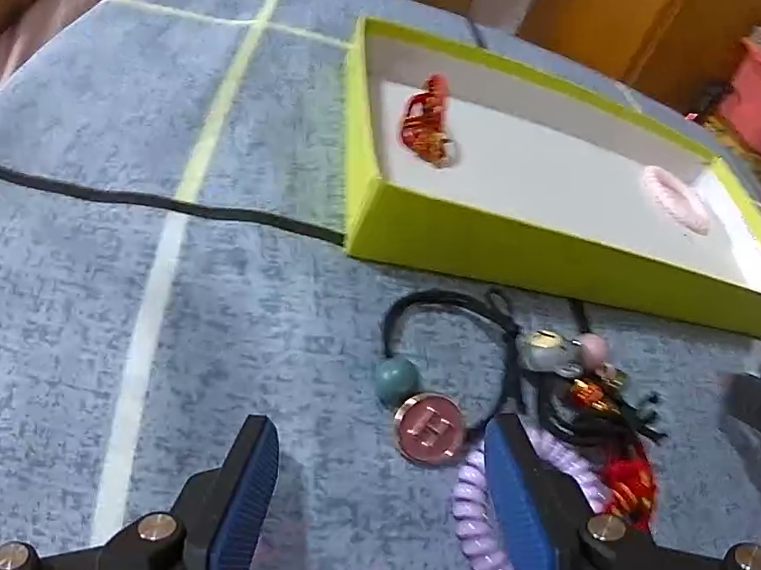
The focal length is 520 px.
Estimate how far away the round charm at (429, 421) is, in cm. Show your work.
Actual size ≈ 2.0 cm
Edge pixels: (429, 393), (429, 464)
Apparent size = 464 - 393 = 71 px
Distance = focal length × actual size / apparent size = 520 × 2.0 / 71 = 14.6 cm
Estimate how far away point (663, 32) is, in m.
0.900
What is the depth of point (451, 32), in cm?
35.1
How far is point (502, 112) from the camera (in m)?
0.286
